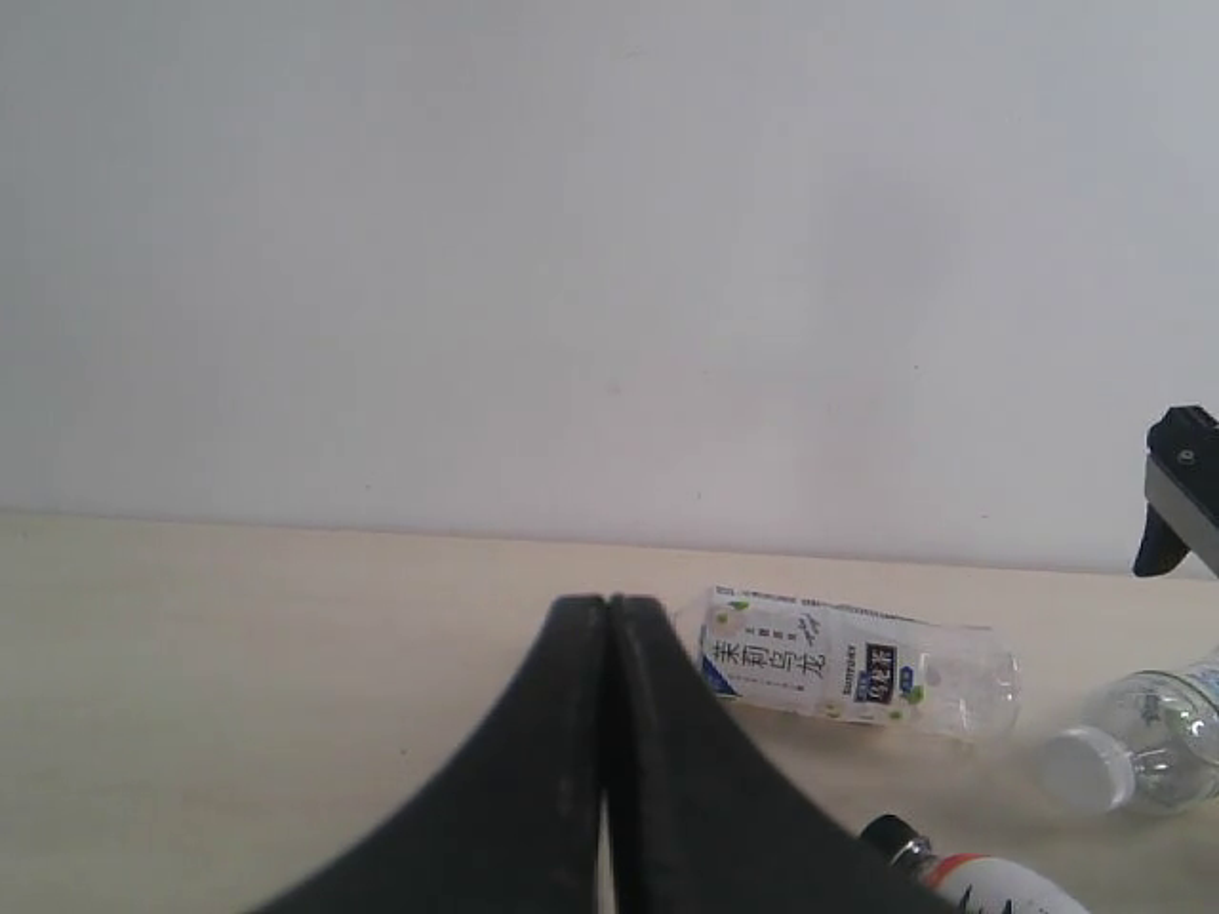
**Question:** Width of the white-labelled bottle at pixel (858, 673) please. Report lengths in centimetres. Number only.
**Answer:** 6.0

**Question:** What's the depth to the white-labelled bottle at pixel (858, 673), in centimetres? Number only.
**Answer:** 50.1

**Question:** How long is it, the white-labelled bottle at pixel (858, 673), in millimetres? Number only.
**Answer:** 178

